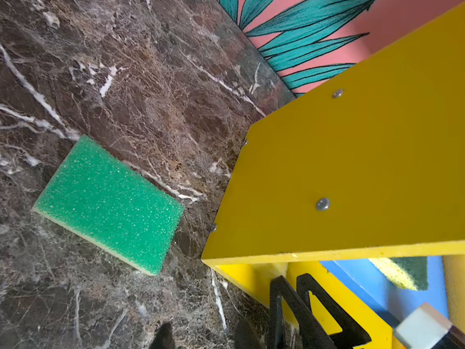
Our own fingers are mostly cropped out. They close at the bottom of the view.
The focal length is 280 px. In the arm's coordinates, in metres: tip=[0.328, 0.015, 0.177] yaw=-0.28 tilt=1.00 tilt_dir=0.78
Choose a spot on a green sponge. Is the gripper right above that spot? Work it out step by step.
Green sponge: pixel (110, 204)
Where the gripper would land: (72, 311)
Gap right in the image ≈ 0.013 m
Gap up in the image ≈ 0.079 m
Image right, in the arm's axes = (cos(yaw), sin(yaw)) = (cos(-0.28), sin(-0.28)) = (0.961, -0.276)
Image up, in the arm's axes = (-sin(yaw), cos(yaw)) = (0.276, 0.961)
Move = gap right · image right + gap up · image up = 0.013 · (0.961, -0.276) + 0.079 · (0.276, 0.961) = (0.034, 0.072) m
New position = tip + move = (0.328, 0.015) + (0.034, 0.072) = (0.362, 0.087) m
Length of the move = √(0.034² + 0.072²) = 0.080 m
Lined up (within 0.02 m)? 0.080 ≥ 0.02, so no
